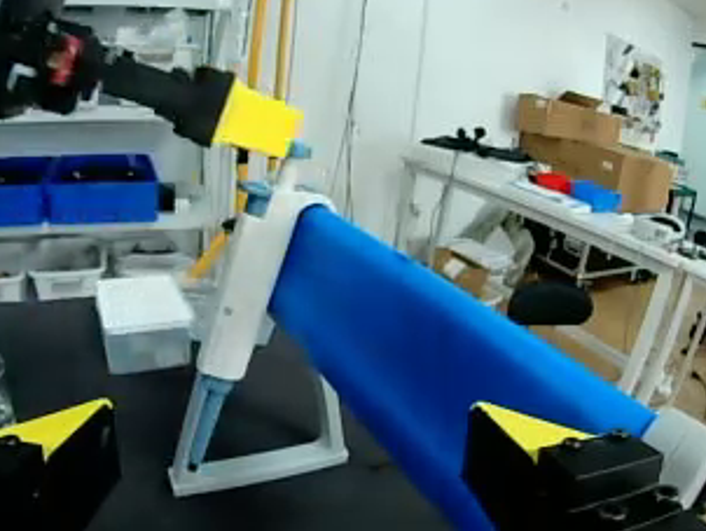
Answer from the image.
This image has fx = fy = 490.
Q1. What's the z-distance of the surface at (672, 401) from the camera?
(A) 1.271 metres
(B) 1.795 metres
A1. B

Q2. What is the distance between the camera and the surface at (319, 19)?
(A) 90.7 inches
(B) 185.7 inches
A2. A

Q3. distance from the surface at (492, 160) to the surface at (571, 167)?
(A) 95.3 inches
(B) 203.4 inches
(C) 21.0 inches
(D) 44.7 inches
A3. D

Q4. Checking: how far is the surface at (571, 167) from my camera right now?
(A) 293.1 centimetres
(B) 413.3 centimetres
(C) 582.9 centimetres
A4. A

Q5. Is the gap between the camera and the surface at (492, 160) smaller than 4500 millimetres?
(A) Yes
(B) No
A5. A

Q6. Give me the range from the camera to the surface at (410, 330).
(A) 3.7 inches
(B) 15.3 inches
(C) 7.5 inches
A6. C

